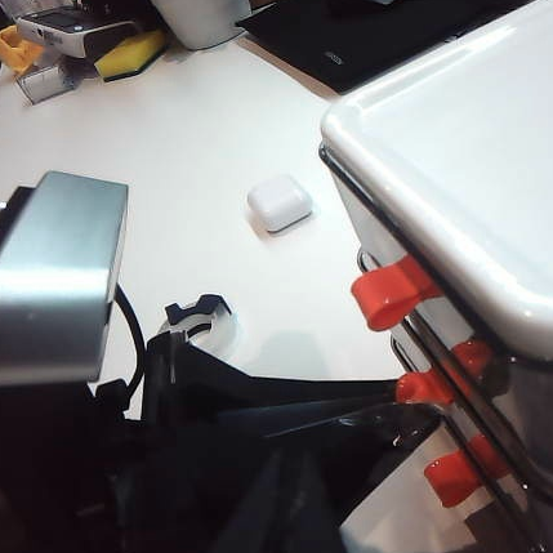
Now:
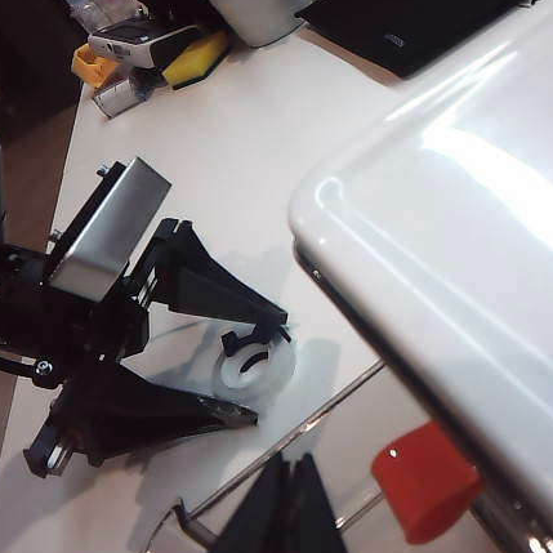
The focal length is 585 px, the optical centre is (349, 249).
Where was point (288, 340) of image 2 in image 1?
[229, 313]
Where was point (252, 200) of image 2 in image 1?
[190, 191]
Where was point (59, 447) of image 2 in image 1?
hidden
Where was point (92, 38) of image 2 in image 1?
[20, 21]
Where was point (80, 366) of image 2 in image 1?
hidden
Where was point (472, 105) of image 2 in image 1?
[431, 98]
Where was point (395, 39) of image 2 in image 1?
[333, 57]
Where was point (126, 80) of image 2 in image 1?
[55, 67]
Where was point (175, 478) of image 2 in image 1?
hidden
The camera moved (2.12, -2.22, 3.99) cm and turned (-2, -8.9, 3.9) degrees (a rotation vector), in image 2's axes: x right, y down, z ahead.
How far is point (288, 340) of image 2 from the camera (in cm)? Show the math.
In image 1: (229, 313)
Lens distortion: small
Corrected for the turn = (229, 313) rotated by (2, 8.9, -3.9) degrees = (325, 296)
Disparity in y = 296 - 340 = -44 px
Pixels from centre = 296 - 249 = 47 px
Depth = (focal length * move down - pixels from centre * move ahead) / disparity = (585 * (-2.22) - 47 * 3.99) / (-44) = (-1298.7 - 187.53) / (-44) = -1486.23 / (-44) = 33.8 cm
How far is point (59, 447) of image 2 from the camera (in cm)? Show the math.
In image 1: hidden, so can't triangulate
Depth by eye ~ 28.4 cm
